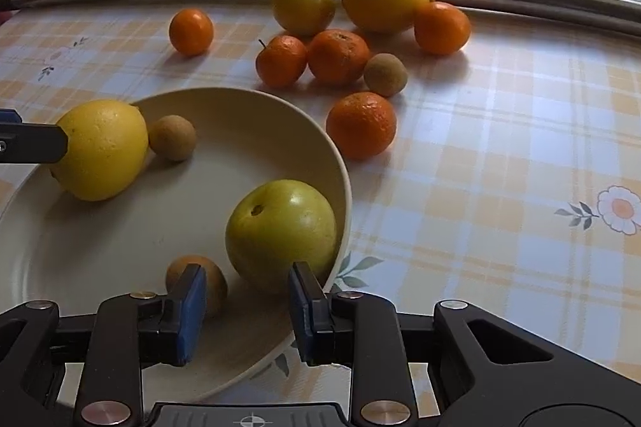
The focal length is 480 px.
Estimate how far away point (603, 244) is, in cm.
17.5
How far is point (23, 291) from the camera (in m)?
0.232
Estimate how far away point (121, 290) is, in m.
0.227
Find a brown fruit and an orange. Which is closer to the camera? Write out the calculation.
Brown fruit: at (383, 72), depth ≈ 27.1 cm
Orange: at (362, 121), depth ≈ 23.6 cm
Depths: 23.6 < 27.1
Closer to the camera: orange
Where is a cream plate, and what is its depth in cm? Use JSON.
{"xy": [65, 250], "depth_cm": 25.4}
